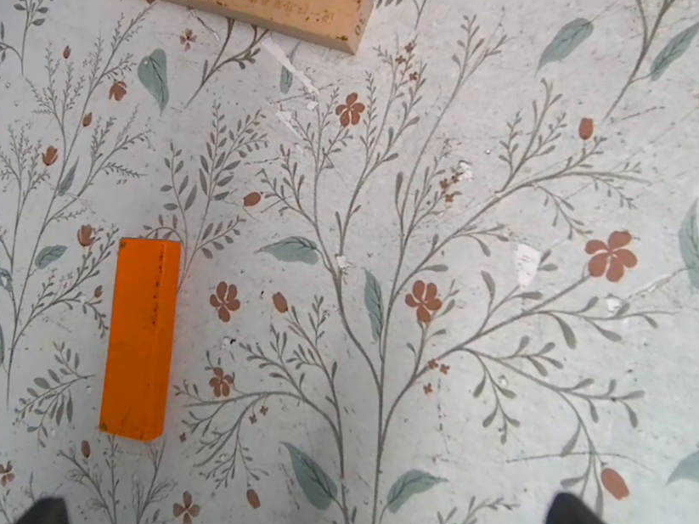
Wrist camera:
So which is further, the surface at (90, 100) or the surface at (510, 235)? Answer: That's the surface at (90, 100).
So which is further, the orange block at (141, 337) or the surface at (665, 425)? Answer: That's the orange block at (141, 337).
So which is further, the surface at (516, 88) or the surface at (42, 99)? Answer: That's the surface at (42, 99).
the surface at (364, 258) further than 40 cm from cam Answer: Nope
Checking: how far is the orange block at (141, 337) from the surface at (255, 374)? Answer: Somewhere around 5.8 cm.
